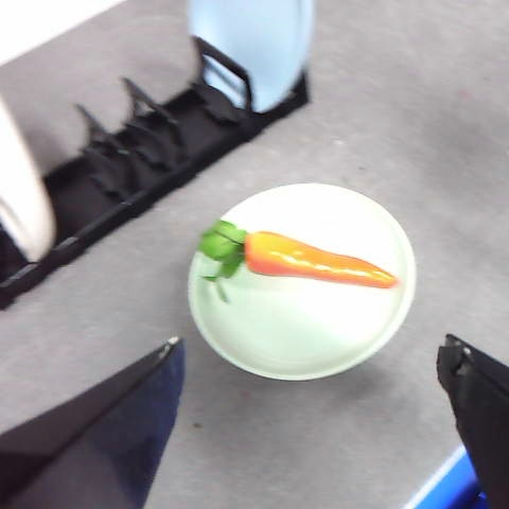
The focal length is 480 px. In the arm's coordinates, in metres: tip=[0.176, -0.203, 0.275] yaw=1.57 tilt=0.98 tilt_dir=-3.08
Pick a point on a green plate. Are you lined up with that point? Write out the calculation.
Green plate: pixel (301, 329)
Going straight down, the gripper lands at: (350, 506)
Offset right in the picture ≈ -0.035 m
Offset up in the picture ≈ 0.140 m
Picture right, in the arm's axes = (cos(yaw), sin(yaw)) = (cos(1.57), sin(1.57)) = (0.001, 1.000)
Picture up, in the arm's axes = (-sin(yaw), cos(yaw)) = (-1.000, 0.001)
Move = offset right * picture right + offset up * picture up = -0.035 * (0.001, 1.000) + 0.140 * (-1.000, 0.001) = (-0.140, -0.035) m
New position = tip + move = (0.176, -0.203) + (-0.140, -0.035) = (0.036, -0.238) m
Length of the move = sqrt((-0.140)^2 + (-0.035)^2) = 0.144 m
Lined up (within 0.02 m)? 0.144 >= 0.02, so no
